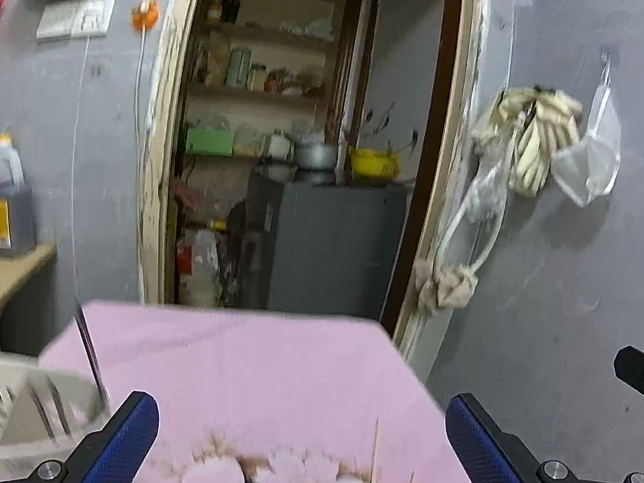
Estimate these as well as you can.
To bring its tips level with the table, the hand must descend 17.2 cm.
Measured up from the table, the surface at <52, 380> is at 11.2 cm.
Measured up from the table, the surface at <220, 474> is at 0.0 cm.
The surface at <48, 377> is 11.4 cm above the table.
